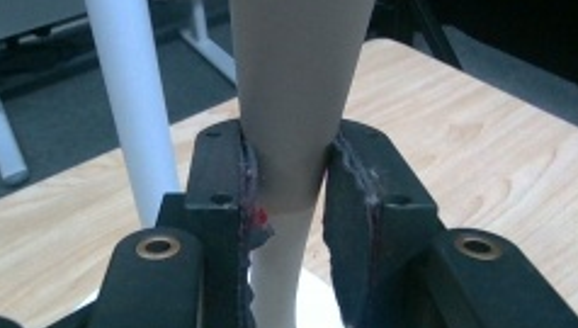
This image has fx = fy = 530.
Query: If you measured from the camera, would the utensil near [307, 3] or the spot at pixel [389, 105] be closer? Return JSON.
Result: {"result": "utensil near [307, 3]"}
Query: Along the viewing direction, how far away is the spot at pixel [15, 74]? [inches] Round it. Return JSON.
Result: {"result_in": 66}
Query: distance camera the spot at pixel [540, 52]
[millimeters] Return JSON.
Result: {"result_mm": 1508}
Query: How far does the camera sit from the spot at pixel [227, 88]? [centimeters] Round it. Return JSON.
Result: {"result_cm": 162}
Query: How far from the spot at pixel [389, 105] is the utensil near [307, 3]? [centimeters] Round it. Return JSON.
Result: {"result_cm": 47}
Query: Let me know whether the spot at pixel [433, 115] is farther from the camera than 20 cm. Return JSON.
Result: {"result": true}
